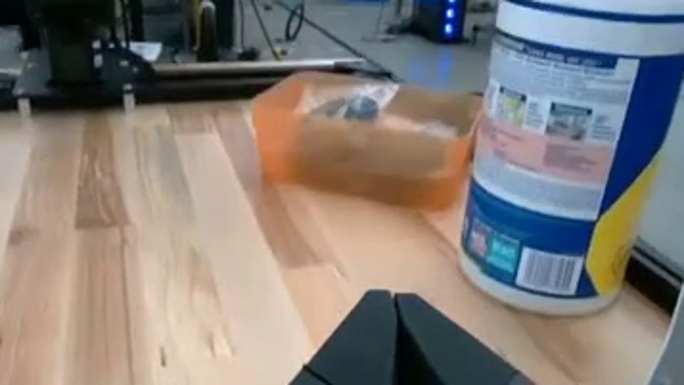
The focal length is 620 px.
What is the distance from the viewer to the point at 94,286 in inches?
15.25

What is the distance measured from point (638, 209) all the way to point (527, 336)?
0.098 m

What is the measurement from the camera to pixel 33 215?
18.31 inches

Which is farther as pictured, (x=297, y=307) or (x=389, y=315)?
(x=297, y=307)

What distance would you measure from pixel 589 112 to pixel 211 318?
0.239 meters

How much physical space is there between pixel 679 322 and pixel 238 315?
233mm

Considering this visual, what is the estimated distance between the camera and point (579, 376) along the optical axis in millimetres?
339

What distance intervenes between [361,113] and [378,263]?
17.4cm

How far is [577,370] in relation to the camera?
1.127 feet

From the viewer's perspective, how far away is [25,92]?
65.9 cm

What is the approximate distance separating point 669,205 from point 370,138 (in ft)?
8.572

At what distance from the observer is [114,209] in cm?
47.9

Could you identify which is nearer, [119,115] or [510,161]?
[510,161]

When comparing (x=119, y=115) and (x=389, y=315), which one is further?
(x=119, y=115)

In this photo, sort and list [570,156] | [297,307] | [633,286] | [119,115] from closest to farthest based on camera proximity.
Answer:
[570,156] < [297,307] < [633,286] < [119,115]

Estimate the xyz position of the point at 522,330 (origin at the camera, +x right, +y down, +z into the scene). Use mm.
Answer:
(108, 83, 373)

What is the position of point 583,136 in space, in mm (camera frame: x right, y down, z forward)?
(129, -29, 335)

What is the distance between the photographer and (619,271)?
386mm

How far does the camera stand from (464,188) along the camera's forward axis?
0.539 m

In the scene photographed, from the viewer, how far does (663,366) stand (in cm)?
28.1

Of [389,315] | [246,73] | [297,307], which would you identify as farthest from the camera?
[246,73]

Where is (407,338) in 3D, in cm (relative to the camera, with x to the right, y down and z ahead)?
(0.9, 2.0, 8.6)
